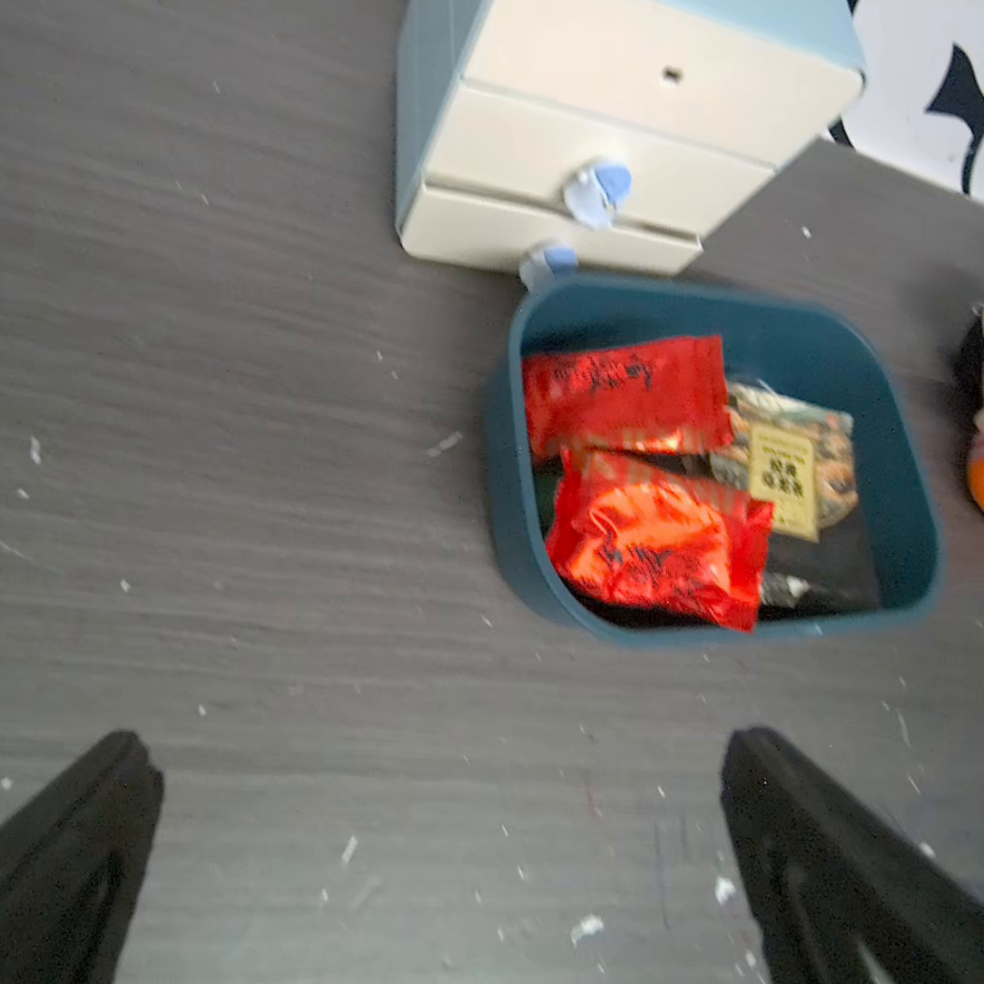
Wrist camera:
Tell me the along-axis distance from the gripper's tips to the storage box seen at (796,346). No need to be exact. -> 285 millimeters
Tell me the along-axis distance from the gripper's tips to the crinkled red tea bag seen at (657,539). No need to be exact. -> 148 millimeters
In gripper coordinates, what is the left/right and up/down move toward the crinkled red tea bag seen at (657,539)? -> right by 99 millimeters, then down by 68 millimeters
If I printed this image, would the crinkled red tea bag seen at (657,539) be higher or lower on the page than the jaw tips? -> higher
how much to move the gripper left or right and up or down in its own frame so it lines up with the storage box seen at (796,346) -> right by 224 millimeters, then down by 37 millimeters
